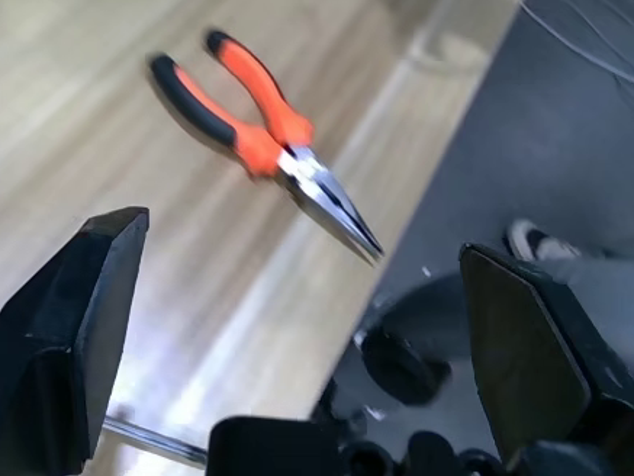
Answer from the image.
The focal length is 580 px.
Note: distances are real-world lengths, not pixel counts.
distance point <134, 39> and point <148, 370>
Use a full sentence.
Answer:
A straight line from point <134, 39> to point <148, 370> would be 7.9 inches long.
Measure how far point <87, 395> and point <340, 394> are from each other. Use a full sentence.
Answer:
The distance from point <87, 395> to point <340, 394> is 27.5 inches.
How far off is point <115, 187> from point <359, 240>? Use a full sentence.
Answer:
A straight line from point <359, 240> to point <115, 187> would be 5.1 inches long.
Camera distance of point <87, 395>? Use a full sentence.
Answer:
Relative to the camera, point <87, 395> sits at a depth of 3.3 inches.
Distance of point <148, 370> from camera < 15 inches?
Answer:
yes
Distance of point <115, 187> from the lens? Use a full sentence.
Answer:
From where the picture was taken, point <115, 187> is about 11.2 inches away.
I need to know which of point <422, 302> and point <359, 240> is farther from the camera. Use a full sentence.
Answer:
In terms of distance to the camera, between point <422, 302> and point <359, 240> the larger belongs to point <422, 302>.
